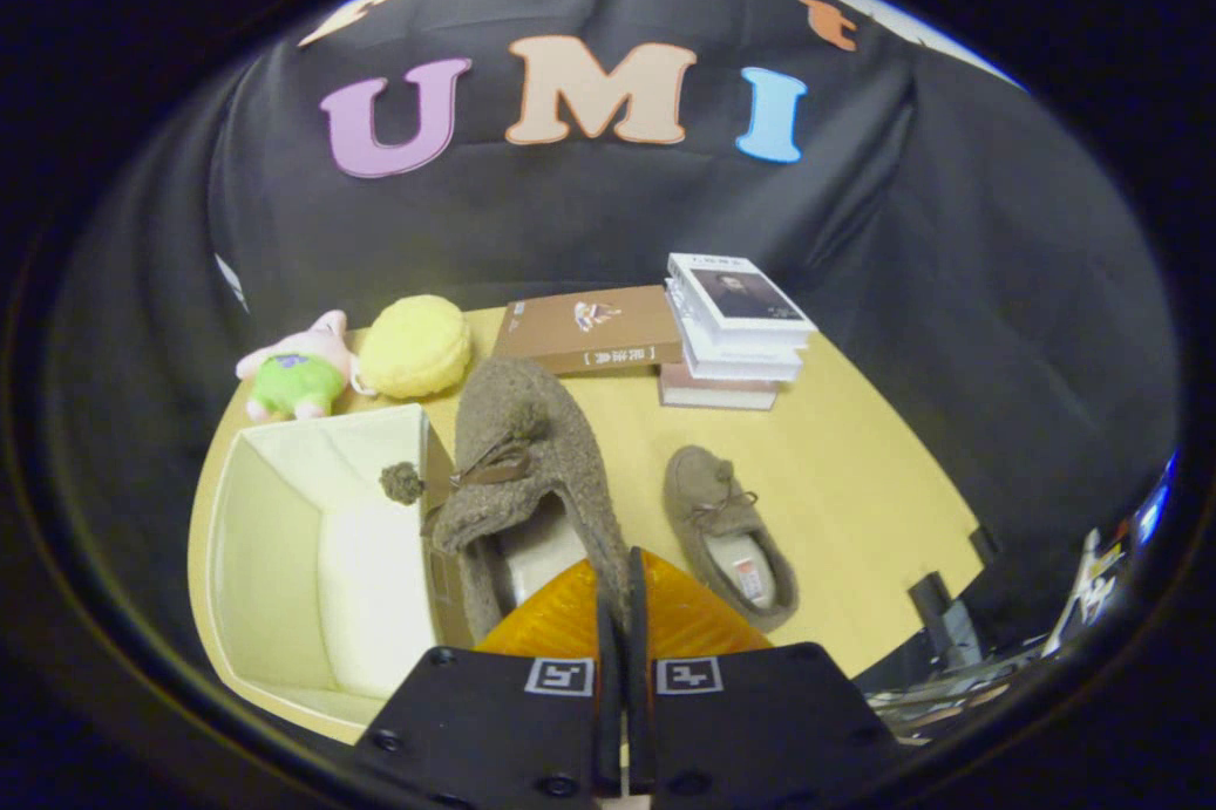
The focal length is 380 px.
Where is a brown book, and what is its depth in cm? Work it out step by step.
Location: (599, 329)
Edge pixels: (496, 341), (675, 322)
Apparent size = √((675 − 496)² + (341 − 322)²) = 180 px
True size ≈ 27.0 cm
Distance from the camera = focal length × true size / apparent size = 380 × 27.0 / 180 = 57.0 cm
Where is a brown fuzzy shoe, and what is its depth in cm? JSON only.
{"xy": [735, 558], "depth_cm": 31.4}
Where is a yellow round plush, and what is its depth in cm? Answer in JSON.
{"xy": [416, 341], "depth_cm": 43.9}
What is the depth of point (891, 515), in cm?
41.2
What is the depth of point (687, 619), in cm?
9.0
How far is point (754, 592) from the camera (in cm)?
28.8
